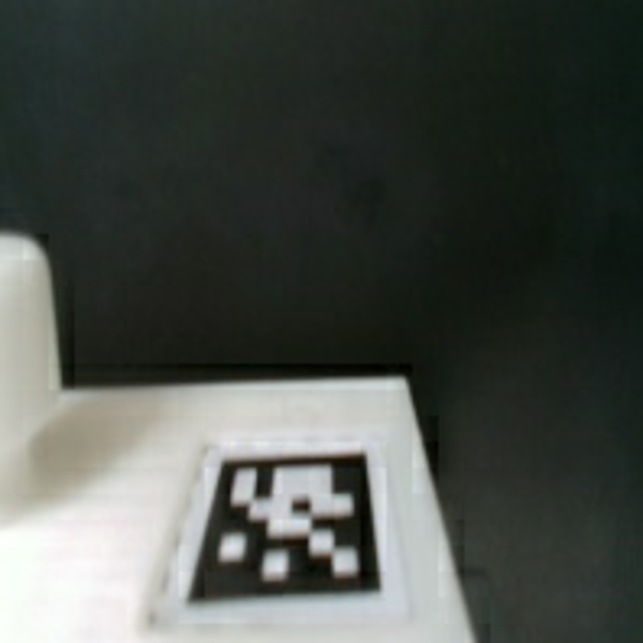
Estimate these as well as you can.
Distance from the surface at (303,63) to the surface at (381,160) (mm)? That's roughly 17 mm.
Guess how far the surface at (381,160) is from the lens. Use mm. It's 91 mm away.
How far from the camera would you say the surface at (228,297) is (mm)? Roughly 96 mm from the viewpoint.
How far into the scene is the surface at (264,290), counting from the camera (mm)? Its depth is about 95 mm.
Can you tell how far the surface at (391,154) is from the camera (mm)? Around 91 mm.
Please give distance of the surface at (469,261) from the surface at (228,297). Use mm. Close to 44 mm.
